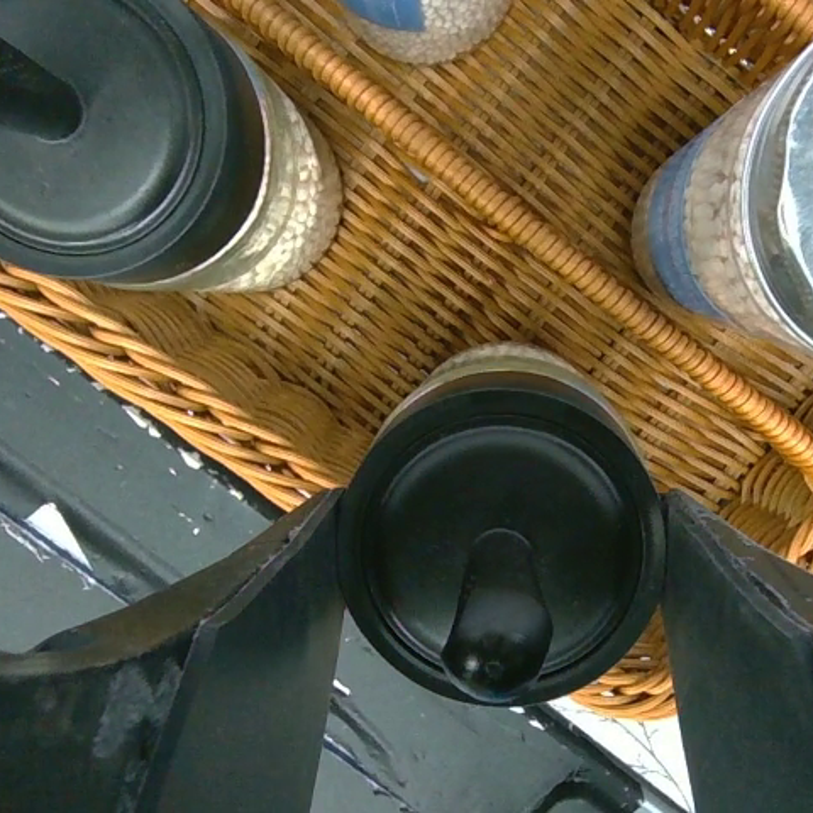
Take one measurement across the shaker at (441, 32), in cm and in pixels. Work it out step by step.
Actual size ≈ 4.2 cm
Endpoints: (358, 32), (493, 32)
Size in the image = 493 - 358 = 135 px
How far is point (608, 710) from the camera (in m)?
0.220
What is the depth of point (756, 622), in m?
0.081
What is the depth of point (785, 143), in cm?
10.3
